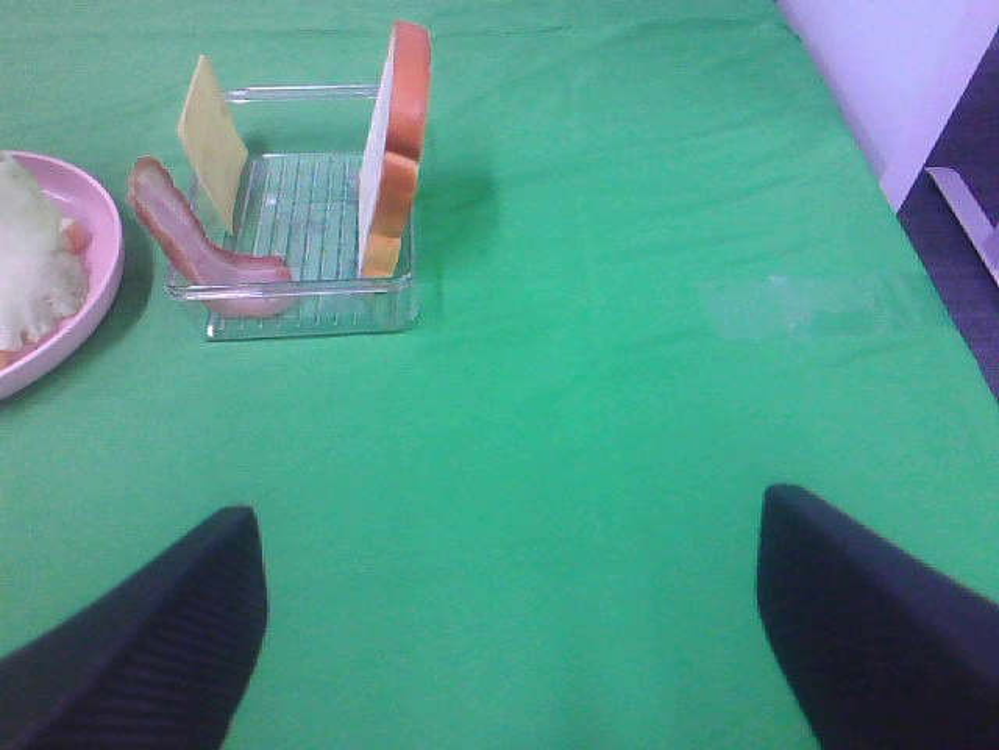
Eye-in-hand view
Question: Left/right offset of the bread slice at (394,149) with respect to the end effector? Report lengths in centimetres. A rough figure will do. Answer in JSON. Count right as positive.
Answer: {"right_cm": -5}

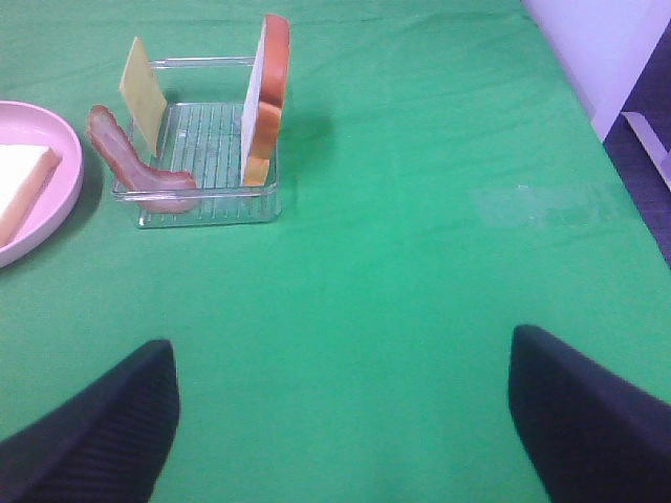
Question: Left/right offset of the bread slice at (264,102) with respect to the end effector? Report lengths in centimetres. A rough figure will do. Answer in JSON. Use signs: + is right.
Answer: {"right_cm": -5}

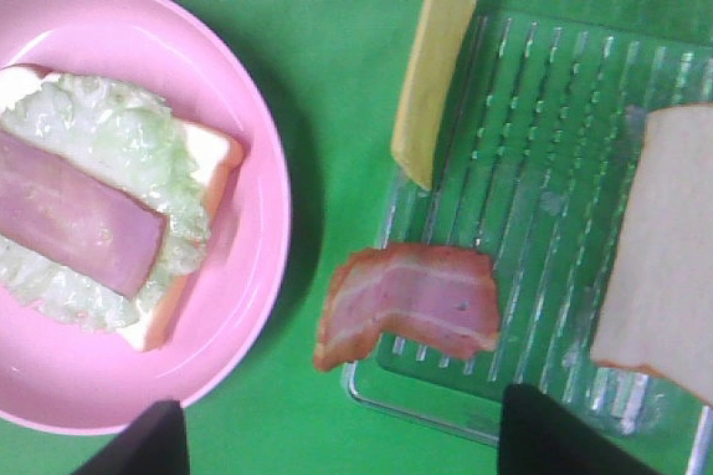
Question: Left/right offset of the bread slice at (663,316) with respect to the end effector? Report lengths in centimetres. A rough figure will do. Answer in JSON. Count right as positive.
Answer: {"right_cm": 12}

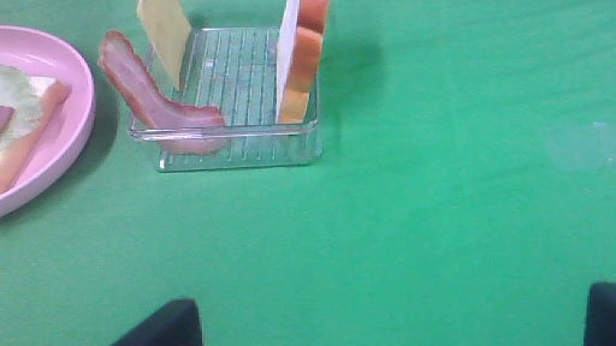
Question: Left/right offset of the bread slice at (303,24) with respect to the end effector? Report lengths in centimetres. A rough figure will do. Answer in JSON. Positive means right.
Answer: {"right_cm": -5}

